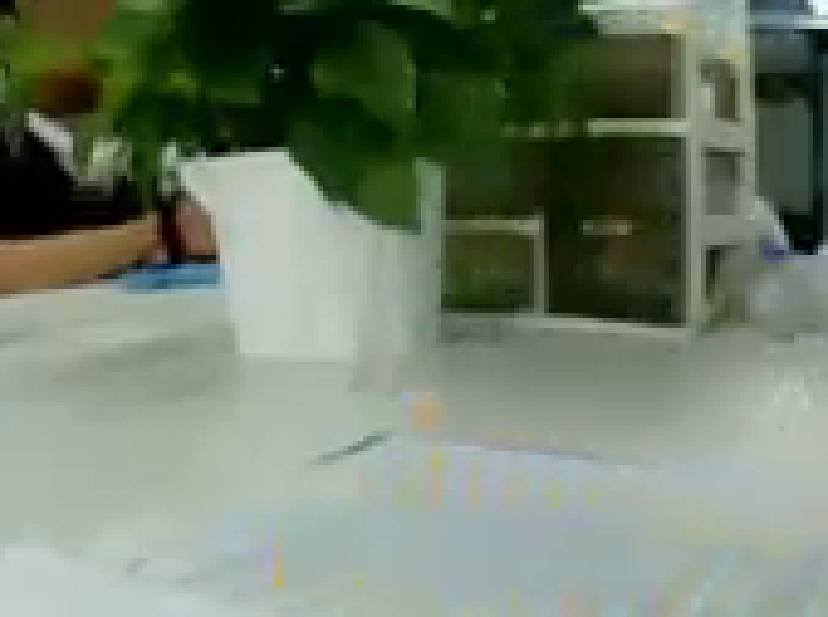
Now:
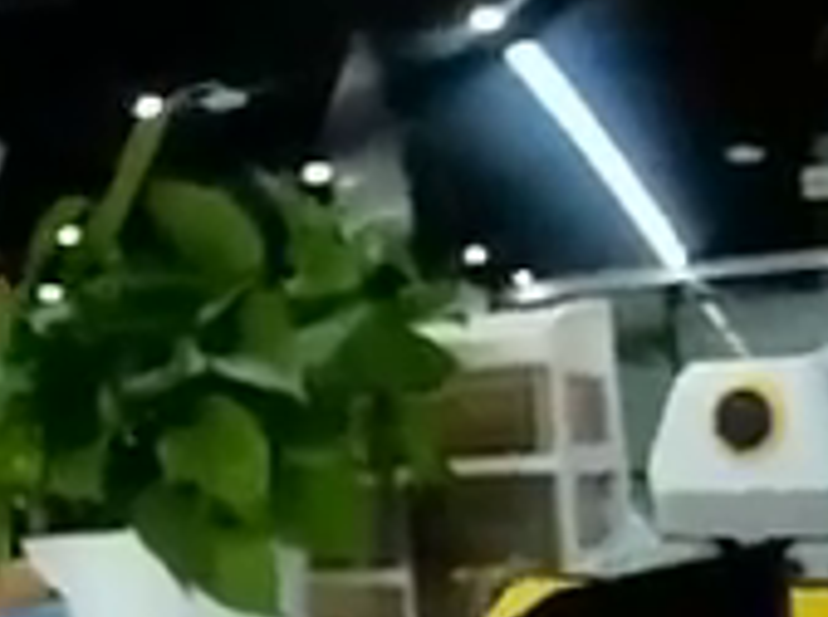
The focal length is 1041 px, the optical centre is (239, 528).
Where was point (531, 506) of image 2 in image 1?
[661, 167]
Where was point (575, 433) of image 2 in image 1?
[707, 107]
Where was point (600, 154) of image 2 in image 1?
out of view
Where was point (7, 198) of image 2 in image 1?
out of view
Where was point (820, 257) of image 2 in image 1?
out of view
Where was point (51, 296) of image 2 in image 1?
out of view
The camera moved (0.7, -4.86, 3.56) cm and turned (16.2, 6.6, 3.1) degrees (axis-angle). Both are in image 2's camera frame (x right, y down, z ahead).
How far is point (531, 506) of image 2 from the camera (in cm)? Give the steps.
Match in image 1: (661, 167)
Lens distortion: too large to triangulate
Estimated depth ≈ 65.6 cm
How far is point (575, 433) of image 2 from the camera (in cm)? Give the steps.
Match in image 1: (707, 107)
Lens distortion: too large to triangulate
Estimated depth ≈ 66.6 cm
